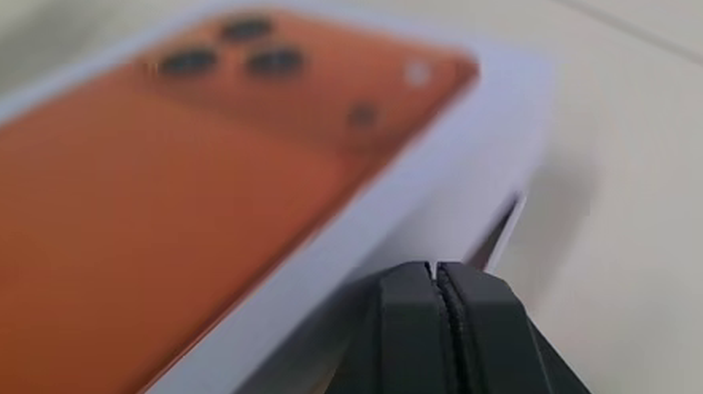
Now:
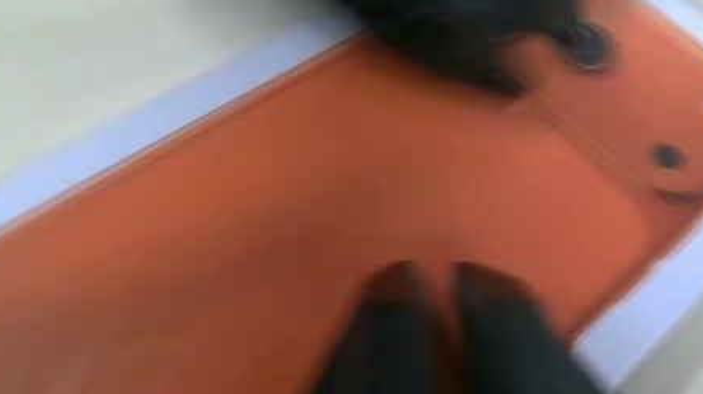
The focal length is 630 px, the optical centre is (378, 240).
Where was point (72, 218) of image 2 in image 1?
out of view
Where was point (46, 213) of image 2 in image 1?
out of view
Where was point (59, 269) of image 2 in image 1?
out of view
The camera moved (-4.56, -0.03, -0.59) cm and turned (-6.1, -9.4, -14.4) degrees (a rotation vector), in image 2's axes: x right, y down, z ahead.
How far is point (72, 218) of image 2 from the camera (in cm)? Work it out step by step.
Match in image 1: out of view, so can't triangulate
Estimated depth ≈ 10.6 cm
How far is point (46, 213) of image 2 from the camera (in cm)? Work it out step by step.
Match in image 1: out of view, so can't triangulate
Estimated depth ≈ 10.6 cm
